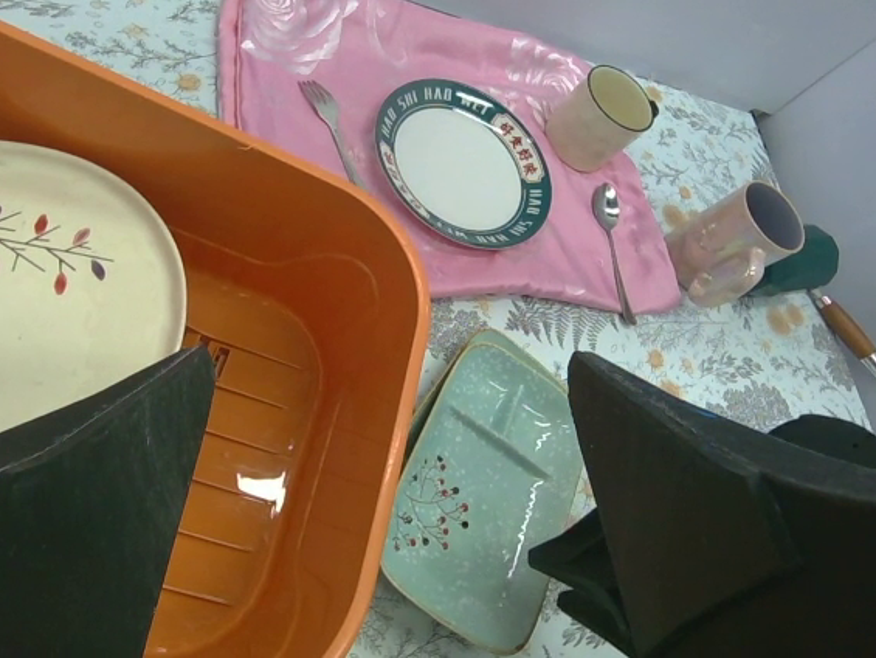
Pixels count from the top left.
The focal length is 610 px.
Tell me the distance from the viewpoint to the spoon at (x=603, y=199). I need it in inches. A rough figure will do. 27 inches
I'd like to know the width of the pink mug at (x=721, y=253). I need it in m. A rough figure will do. 0.09 meters
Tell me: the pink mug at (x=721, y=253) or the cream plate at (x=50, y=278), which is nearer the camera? The cream plate
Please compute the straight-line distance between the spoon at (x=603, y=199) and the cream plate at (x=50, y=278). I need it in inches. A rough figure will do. 22 inches
